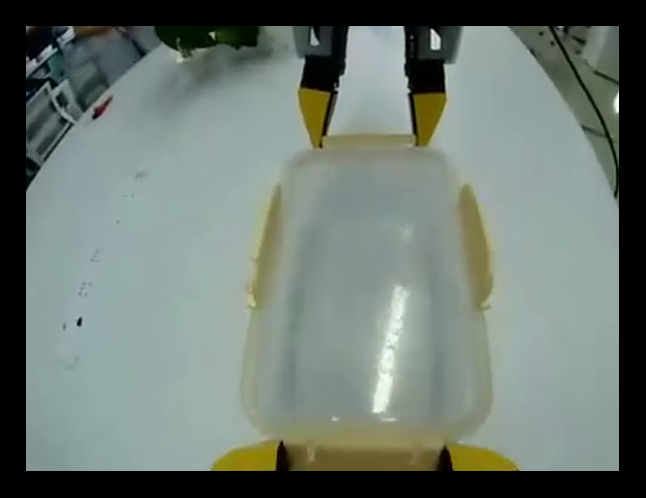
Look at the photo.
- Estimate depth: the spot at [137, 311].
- About 0.263m.
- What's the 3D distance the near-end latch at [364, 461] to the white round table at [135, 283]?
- About 0.283m.
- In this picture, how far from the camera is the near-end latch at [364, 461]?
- About 0.095m.
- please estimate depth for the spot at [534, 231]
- About 0.238m.
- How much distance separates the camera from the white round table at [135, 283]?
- About 0.281m.
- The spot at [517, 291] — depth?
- About 0.212m.
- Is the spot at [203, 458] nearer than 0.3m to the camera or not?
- Yes.
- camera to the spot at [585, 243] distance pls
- About 0.223m.
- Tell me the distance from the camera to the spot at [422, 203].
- About 0.223m.
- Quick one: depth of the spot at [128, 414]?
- About 0.210m.
